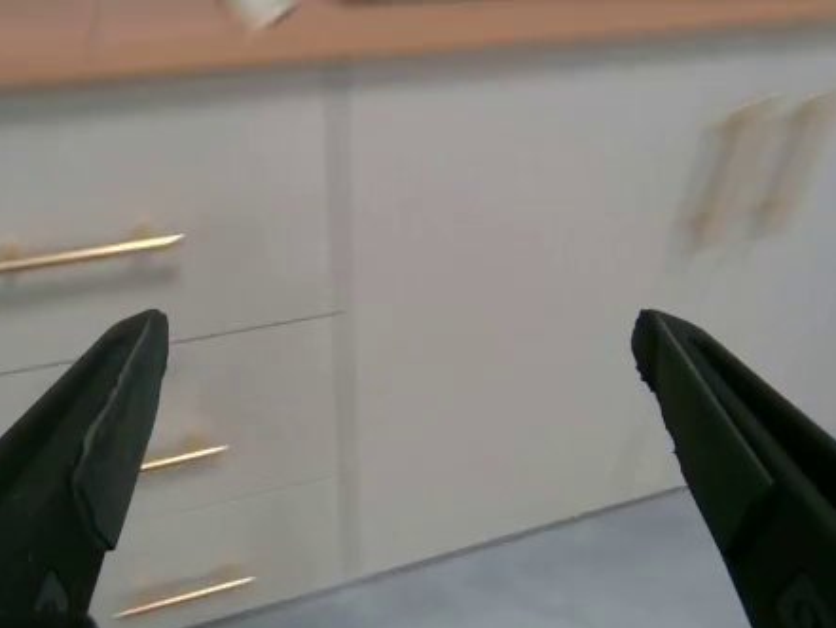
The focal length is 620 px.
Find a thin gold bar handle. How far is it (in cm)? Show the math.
Position in the image: (810, 122)
Edge pixels: (767, 230), (822, 93)
Size in the image = √((822 - 767)² + (230 - 93)²) = 148 px
Physical size ≈ 14.4 cm
Depth = focal length × physical size / size in the image = 620 × 14.4 / 148 = 60.3 cm
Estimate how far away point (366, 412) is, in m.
0.643
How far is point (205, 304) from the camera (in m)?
0.510
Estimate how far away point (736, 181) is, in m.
0.605
